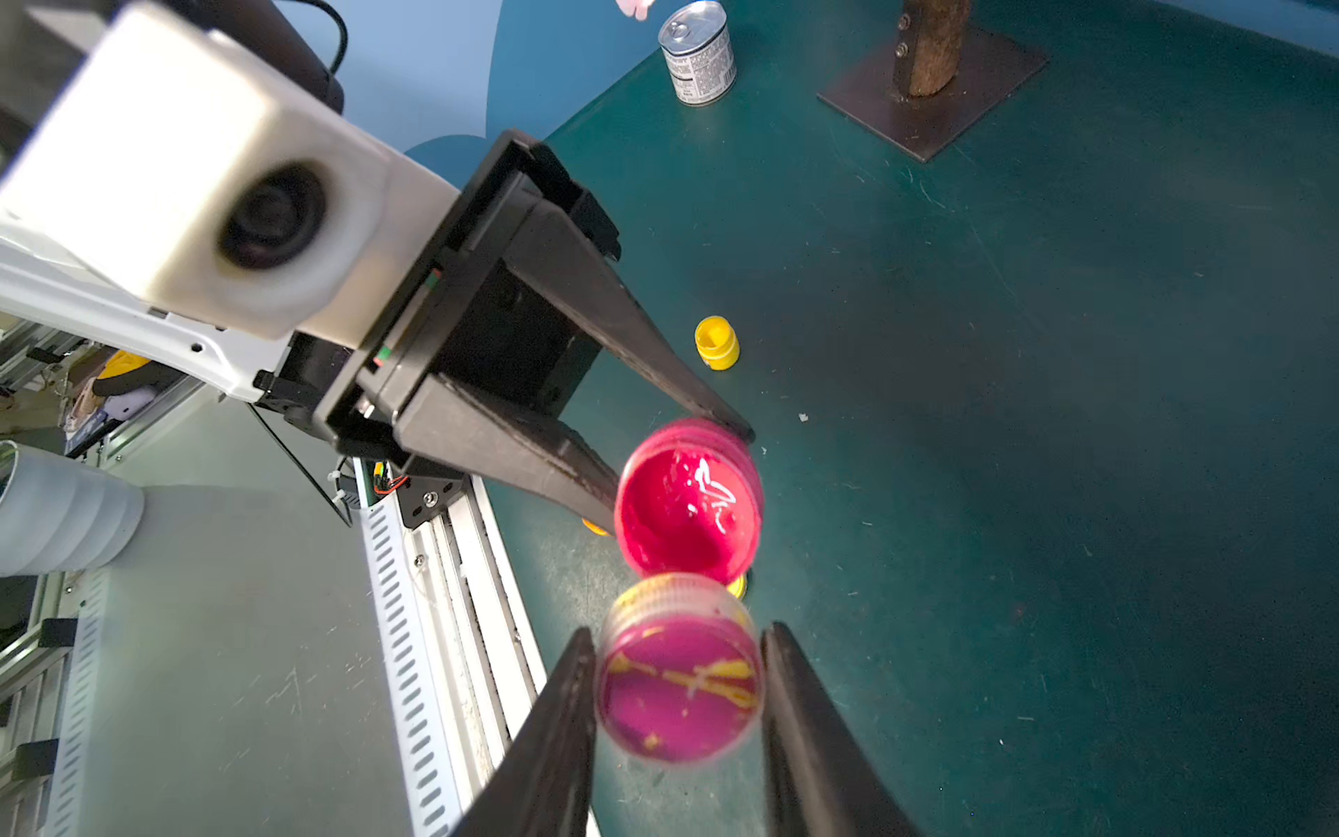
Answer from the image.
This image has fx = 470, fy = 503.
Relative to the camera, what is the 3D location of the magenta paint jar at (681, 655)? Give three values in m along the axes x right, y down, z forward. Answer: (0.002, 0.043, 0.082)
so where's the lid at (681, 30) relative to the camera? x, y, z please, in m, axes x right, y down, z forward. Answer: (0.011, -0.375, 0.521)
